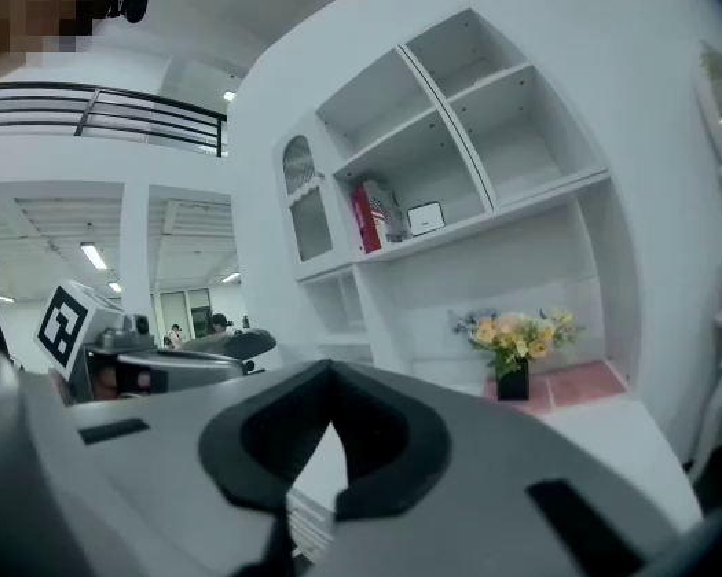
Would you say point (256, 128) or point (428, 92) is farther from the camera? point (256, 128)
Would you say point (506, 368) or point (172, 291) is farther from the camera? point (172, 291)
i need the depth for point (281, 127) 43.4in
Next, the distance between point (260, 230) and point (428, 92). 52.7in
Tell me the distance from the camera to point (285, 96). 41.1in
Point (260, 230) is how far from the camera? 53.9in
So how far is point (281, 127) from point (506, 368)? 66.9in
How distant is point (172, 291) from point (256, 128)? 208.1in
